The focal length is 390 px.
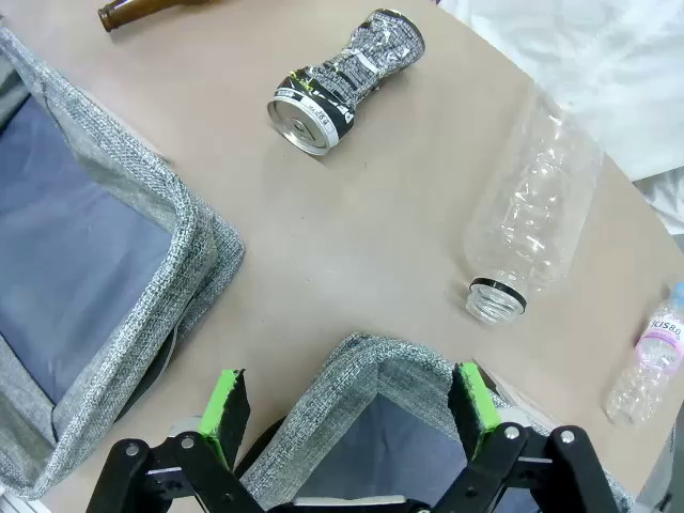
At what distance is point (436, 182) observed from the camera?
11.39 inches

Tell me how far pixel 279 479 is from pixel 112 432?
0.126 metres

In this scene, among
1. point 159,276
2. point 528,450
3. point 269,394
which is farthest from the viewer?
point 269,394

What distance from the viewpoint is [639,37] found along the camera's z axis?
0.237 metres

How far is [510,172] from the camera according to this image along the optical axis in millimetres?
301

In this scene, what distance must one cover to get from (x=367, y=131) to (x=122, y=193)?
188mm

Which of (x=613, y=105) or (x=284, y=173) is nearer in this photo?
(x=284, y=173)

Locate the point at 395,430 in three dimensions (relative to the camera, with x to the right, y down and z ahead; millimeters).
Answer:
(38, 116, 251)

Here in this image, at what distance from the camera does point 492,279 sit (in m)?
0.233

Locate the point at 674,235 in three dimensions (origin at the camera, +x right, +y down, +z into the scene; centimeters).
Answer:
(39.6, -3.3, 33.5)

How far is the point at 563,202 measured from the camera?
30.1 cm

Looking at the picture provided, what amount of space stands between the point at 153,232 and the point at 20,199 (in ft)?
0.438

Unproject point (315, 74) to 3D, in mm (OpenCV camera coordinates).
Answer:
(-18, -129, 240)

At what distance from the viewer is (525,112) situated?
316 mm

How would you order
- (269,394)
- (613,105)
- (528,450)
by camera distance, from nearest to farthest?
(528,450) < (269,394) < (613,105)

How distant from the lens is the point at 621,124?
12.25 inches

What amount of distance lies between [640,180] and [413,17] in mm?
302

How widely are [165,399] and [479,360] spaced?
0.755 ft

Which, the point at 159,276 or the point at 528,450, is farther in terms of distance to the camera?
the point at 159,276

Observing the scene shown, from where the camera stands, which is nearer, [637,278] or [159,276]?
[159,276]

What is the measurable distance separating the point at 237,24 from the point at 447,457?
0.395 meters

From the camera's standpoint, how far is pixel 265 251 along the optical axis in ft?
0.861

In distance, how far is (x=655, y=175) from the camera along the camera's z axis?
1.075ft
